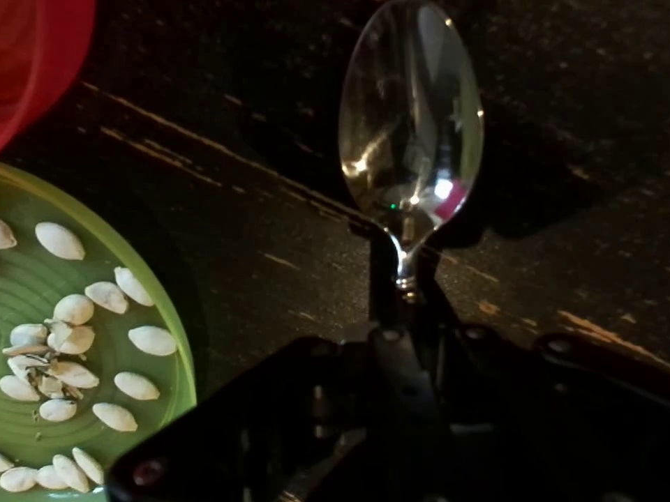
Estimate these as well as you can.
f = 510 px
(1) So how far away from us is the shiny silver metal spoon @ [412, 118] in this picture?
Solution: approx. 14.8 cm
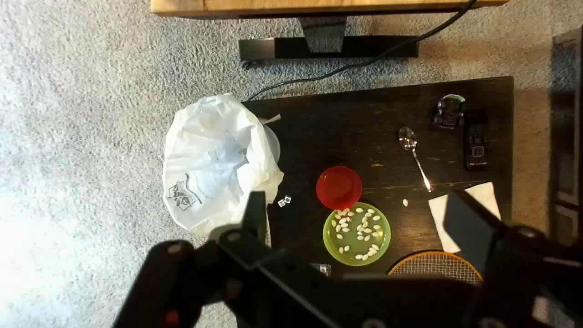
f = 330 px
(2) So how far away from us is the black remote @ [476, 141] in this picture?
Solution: approx. 85.4 cm
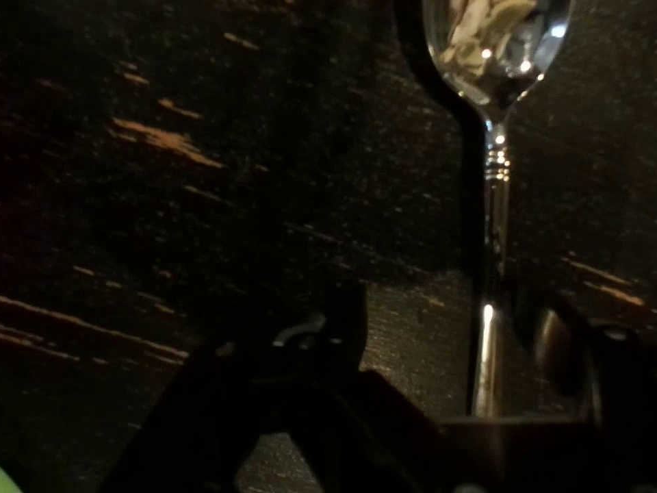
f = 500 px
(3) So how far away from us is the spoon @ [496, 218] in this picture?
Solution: approx. 16.0 cm
